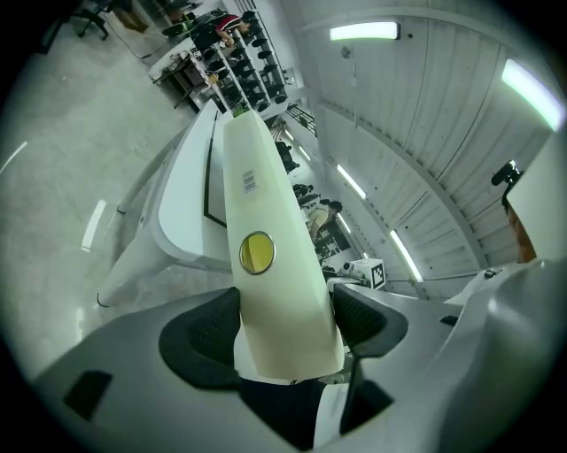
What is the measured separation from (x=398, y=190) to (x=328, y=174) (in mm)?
3339

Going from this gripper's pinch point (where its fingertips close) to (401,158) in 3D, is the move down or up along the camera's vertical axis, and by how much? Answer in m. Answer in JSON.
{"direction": "up", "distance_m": 1.052}

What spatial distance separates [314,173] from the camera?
209.69 inches

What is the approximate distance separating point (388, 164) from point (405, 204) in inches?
34.63

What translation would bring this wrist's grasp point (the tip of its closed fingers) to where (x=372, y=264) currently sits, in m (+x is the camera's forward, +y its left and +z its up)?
(0.138, -0.178, -0.034)

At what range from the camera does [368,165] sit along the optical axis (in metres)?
2.695

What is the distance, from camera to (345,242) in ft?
18.574

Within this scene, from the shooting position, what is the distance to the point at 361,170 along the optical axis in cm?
313.0

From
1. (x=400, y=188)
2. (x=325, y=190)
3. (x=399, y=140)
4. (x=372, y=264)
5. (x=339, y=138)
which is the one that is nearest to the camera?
(x=372, y=264)

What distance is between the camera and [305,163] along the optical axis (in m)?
5.493

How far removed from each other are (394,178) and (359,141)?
1.178m

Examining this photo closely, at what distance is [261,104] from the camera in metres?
2.215

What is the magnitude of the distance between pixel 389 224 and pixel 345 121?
2720mm

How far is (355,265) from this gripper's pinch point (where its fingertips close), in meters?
0.230

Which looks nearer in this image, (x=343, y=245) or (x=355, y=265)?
(x=355, y=265)

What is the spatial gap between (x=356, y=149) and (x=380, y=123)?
1.127m

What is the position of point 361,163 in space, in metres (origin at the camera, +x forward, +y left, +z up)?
(2.959, -1.922, 1.530)

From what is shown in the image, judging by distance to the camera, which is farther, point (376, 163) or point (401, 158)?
point (376, 163)

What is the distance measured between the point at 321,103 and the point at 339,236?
5.033m

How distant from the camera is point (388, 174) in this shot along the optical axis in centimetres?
223.4

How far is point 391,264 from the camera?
3.602 m

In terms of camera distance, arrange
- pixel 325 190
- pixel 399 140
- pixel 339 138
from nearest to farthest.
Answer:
pixel 399 140, pixel 339 138, pixel 325 190

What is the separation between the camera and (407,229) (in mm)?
2308

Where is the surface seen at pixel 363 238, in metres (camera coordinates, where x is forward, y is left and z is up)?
(5.134, -3.298, -0.637)

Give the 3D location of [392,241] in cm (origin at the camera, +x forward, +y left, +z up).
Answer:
(290.9, -279.7, -46.3)

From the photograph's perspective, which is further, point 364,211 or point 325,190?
point 325,190
